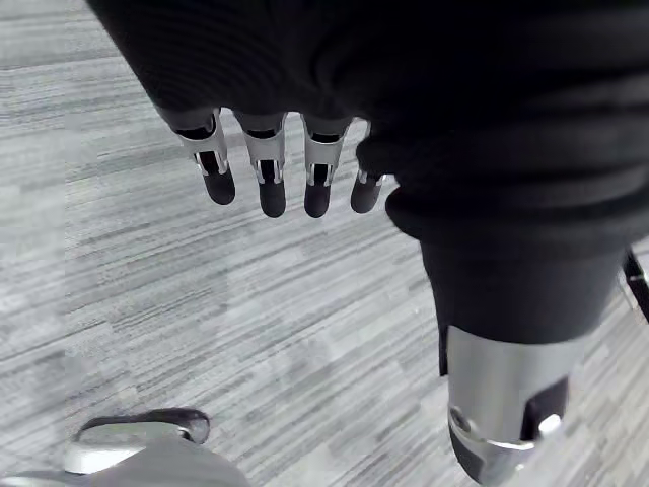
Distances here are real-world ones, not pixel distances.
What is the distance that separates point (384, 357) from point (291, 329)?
213 mm

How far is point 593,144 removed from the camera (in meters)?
0.05

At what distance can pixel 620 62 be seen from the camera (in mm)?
50

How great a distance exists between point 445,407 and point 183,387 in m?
0.54

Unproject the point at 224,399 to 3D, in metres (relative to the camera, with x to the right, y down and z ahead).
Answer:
(-0.184, 0.249, 0.522)

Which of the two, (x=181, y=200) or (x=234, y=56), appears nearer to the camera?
(x=234, y=56)

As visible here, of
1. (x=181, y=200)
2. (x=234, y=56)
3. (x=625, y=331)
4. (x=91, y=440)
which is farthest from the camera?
(x=625, y=331)

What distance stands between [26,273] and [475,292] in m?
0.65

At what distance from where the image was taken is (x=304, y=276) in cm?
63.8

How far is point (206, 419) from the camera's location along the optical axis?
1.645 ft

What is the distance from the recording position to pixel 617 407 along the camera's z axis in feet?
2.88

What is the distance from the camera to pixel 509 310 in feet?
0.21

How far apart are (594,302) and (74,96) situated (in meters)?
0.81

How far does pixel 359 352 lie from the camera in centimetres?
63.5

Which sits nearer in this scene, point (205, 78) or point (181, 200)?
point (205, 78)

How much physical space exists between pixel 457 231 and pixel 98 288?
1.985 ft

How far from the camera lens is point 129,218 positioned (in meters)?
0.55

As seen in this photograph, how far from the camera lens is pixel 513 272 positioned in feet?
0.19

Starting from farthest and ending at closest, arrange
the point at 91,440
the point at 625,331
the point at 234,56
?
1. the point at 625,331
2. the point at 91,440
3. the point at 234,56

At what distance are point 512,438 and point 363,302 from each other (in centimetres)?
57.5

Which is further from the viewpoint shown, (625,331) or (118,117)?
(625,331)

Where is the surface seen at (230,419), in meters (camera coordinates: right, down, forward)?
(-0.172, 0.280, 0.517)

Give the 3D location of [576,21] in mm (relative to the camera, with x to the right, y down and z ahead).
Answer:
(38, -36, 47)
